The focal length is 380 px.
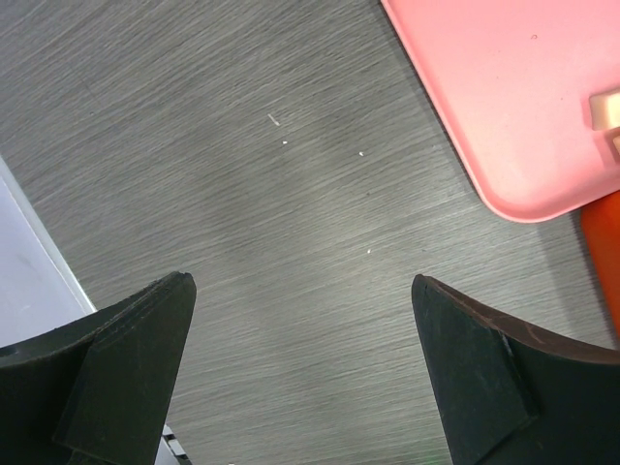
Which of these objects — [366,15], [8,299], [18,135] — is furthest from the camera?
[8,299]

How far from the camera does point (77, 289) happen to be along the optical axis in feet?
1.251

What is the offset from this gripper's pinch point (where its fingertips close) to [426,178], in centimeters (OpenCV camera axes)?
(8.3, -5.7, 11.3)

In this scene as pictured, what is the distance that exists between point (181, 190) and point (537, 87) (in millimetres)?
259

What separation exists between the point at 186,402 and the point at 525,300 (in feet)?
1.057

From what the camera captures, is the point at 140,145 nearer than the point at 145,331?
No

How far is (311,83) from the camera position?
259mm

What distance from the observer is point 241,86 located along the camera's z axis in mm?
269

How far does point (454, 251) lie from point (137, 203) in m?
0.256

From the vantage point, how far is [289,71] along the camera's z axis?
10.21 inches

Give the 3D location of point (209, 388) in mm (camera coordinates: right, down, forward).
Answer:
(-98, 149, 366)

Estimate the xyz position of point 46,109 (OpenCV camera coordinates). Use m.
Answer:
(-0.217, -0.102, 0.308)

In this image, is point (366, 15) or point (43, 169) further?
point (43, 169)

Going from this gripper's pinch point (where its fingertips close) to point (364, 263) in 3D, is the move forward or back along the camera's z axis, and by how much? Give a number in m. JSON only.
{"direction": "forward", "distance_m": 0.142}

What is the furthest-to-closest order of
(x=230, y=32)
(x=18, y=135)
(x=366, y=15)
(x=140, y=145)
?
1. (x=18, y=135)
2. (x=140, y=145)
3. (x=230, y=32)
4. (x=366, y=15)

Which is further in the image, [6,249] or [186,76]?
[6,249]

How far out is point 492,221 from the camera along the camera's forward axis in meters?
0.262

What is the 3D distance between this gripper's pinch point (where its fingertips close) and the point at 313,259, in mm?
150

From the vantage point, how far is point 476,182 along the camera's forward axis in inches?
9.61

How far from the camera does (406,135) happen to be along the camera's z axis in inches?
10.09

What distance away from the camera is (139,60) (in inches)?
10.98

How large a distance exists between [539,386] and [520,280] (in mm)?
227

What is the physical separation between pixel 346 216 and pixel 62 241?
0.265 m

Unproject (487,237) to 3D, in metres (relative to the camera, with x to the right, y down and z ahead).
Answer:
(0.124, 0.002, 0.266)

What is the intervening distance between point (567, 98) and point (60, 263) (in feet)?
1.500

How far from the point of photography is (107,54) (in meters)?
0.283

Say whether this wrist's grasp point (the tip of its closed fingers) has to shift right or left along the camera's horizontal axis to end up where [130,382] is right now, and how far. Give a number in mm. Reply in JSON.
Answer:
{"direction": "left", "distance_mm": 43}
